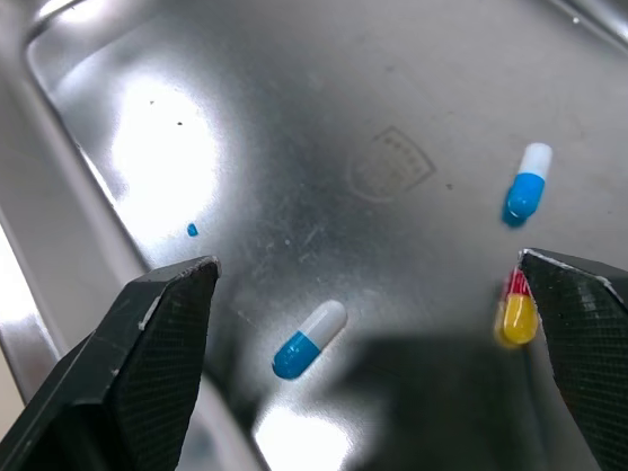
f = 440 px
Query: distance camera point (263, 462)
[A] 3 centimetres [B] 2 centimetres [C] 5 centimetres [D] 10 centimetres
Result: D
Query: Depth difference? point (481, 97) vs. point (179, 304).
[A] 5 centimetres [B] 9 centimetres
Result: A
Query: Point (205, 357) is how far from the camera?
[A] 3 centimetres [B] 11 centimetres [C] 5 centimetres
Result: B
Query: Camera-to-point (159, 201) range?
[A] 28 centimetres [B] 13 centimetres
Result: B
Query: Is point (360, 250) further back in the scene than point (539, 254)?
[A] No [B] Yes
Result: B
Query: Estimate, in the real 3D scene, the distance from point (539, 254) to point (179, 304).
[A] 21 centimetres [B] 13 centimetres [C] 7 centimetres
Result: C
